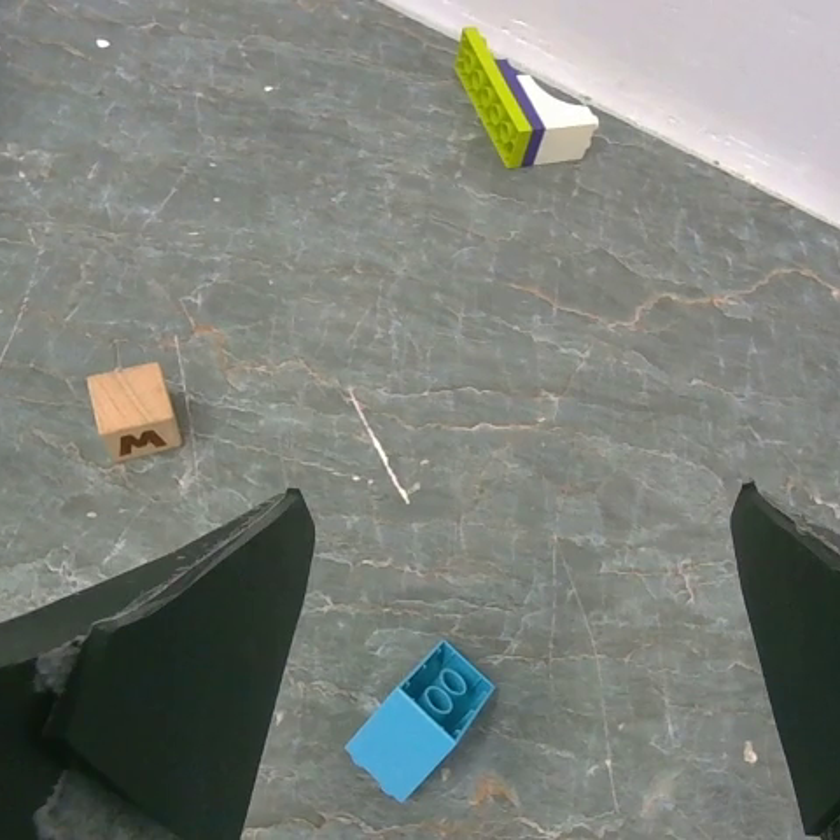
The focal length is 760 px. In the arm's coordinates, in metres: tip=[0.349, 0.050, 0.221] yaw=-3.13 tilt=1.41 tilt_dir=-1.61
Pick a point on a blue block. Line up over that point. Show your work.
Blue block: pixel (410, 734)
Where the gripper would land: (406, 681)
Gap right in the image ≈ 0.003 m
Gap up in the image ≈ -0.019 m
Image right, in the arm's axes = (cos(yaw), sin(yaw)) = (cos(-3.13), sin(-3.13)) = (-1.000, -0.012)
Image up, in the arm's axes = (-sin(yaw), cos(yaw)) = (0.012, -1.000)
Move = gap right · image right + gap up · image up = 0.003 · (-1.000, -0.012) + (-0.019) · (0.012, -1.000) = (-0.003, 0.019) m
New position = tip + move = (0.349, 0.050) + (-0.003, 0.019) = (0.346, 0.069) m
Length of the move = √((-0.003)² + 0.019²) = 0.019 m
Already lined up (within 0.02 m)? 0.019 < 0.02, so yes
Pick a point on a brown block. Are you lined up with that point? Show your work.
Brown block: pixel (126, 394)
Where the gripper would land: (406, 681)
Gap right in the image ≈ -0.130 m
Gap up in the image ≈ 0.114 m
Image right, in the arm's axes = (cos(yaw), sin(yaw)) = (cos(-3.13), sin(-3.13)) = (-1.000, -0.012)
Image up, in the arm's axes = (-sin(yaw), cos(yaw)) = (0.012, -1.000)
Move = gap right · image right + gap up · image up = -0.130 · (-1.000, -0.012) + 0.114 · (0.012, -1.000) = (0.131, -0.112) m
New position = tip + move = (0.349, 0.050) + (0.131, -0.112) = (0.480, -0.062) m
Length of the move = √(0.131² + (-0.112)²) = 0.172 m
Lined up (within 0.02 m)? 0.172 ≥ 0.02, so no
